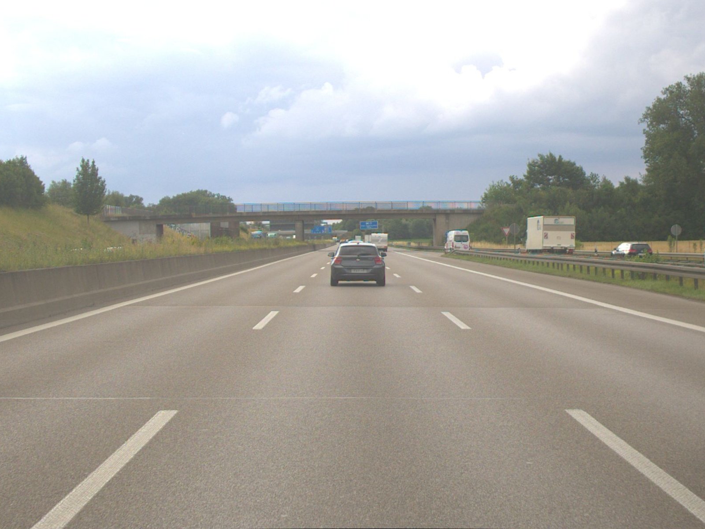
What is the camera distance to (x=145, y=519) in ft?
26.7

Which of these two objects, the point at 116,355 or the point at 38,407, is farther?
the point at 116,355

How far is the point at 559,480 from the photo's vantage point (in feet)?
31.1

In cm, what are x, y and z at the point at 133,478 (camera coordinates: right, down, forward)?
(-137, 133, 947)

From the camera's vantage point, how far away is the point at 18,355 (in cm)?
1914

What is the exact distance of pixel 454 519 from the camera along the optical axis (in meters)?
8.16

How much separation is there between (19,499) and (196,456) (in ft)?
6.08

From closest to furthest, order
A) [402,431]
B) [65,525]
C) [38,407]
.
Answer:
[65,525] < [402,431] < [38,407]

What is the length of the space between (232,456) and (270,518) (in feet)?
7.25

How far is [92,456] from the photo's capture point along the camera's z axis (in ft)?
34.6

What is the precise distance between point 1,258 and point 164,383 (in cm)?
1488

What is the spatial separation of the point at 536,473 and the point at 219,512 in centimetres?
238

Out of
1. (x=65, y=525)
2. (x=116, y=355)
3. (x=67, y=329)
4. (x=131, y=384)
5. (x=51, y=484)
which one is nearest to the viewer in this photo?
(x=65, y=525)

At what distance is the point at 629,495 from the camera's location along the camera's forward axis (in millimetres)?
8918

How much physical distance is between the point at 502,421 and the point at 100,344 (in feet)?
32.4

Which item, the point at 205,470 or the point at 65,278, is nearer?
the point at 205,470

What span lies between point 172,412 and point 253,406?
832mm

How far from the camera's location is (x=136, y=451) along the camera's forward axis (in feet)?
35.1

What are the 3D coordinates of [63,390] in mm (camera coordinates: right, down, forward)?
(-2829, 1227, 14813)

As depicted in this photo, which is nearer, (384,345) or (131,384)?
(131,384)

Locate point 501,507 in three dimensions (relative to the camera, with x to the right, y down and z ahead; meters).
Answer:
(0.84, 1.37, 8.54)

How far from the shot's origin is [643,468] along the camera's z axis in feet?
32.6

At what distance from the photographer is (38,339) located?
73.1 ft
